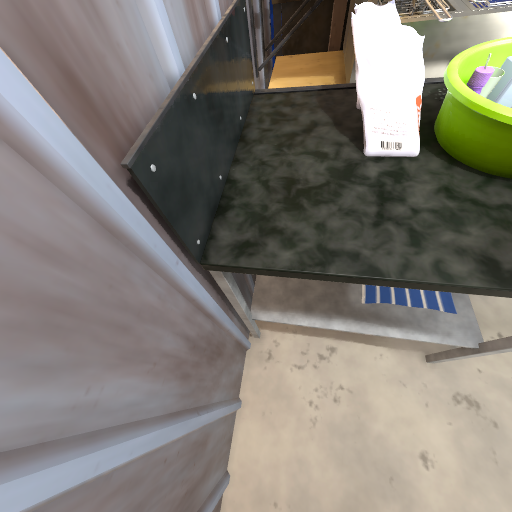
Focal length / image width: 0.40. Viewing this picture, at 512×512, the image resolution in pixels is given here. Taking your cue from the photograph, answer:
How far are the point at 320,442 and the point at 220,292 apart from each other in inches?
29.80

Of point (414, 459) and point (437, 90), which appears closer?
point (437, 90)

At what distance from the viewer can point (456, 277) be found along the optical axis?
0.349 meters

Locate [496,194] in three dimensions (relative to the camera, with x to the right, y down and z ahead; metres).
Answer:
(0.458, -0.117, 0.418)

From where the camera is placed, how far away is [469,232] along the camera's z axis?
38.5cm

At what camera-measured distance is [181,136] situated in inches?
12.87

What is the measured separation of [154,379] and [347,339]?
0.929m

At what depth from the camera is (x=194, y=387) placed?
49.5 centimetres

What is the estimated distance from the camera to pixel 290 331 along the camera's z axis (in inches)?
42.62

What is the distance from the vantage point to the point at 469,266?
355 mm

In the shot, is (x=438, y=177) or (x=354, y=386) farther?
(x=354, y=386)

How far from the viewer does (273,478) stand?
0.824 m

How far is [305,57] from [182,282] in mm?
1212

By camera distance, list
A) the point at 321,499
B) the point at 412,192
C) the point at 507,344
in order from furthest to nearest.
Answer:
the point at 321,499
the point at 507,344
the point at 412,192

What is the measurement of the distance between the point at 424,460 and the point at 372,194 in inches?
39.70

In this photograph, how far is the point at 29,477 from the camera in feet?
0.552

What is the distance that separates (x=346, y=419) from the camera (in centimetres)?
88.5

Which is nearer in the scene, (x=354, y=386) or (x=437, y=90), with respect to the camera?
(x=437, y=90)

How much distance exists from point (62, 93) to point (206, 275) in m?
0.380

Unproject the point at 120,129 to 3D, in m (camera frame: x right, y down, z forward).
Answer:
(-0.152, -0.142, 0.246)

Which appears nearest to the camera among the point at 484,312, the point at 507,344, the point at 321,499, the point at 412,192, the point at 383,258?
the point at 383,258

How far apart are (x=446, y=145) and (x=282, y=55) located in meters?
1.059

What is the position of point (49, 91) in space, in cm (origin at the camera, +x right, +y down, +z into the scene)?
(-16.6, -13.2, 17.6)
